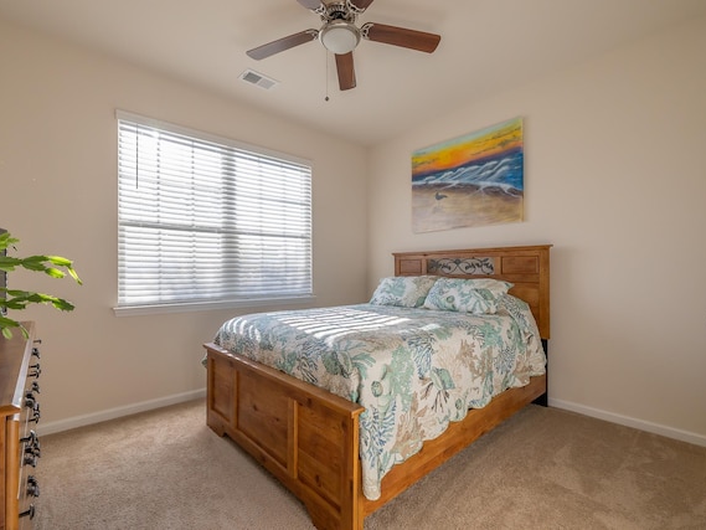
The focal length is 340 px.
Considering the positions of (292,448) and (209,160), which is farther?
(209,160)

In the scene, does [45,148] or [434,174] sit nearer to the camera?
[45,148]

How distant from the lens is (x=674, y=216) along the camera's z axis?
7.13 ft

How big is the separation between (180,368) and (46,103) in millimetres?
2160

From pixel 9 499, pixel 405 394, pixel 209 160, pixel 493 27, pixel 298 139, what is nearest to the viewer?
pixel 9 499

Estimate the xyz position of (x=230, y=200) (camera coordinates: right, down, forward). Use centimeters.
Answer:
(-115, -61, 323)

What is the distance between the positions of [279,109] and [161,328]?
2.30 meters

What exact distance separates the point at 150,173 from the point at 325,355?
228 cm

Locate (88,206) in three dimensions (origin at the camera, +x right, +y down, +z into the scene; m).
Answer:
(-1.92, -0.43, 2.54)

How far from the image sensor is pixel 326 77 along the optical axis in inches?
111

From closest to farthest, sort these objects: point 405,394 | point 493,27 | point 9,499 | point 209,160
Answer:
1. point 9,499
2. point 405,394
3. point 493,27
4. point 209,160

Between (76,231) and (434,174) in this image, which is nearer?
(76,231)

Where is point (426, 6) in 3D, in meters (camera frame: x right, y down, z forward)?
(0.46, -1.61, 2.09)

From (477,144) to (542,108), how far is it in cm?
60

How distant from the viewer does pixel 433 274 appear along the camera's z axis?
348 centimetres

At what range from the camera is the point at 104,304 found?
2596 millimetres

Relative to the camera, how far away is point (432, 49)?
201cm

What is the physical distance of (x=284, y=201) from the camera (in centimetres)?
360

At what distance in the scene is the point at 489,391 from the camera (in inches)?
80.2

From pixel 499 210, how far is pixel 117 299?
10.7ft

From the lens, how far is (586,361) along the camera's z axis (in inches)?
101

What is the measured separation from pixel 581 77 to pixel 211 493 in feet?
12.3

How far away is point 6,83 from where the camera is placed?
7.51 ft
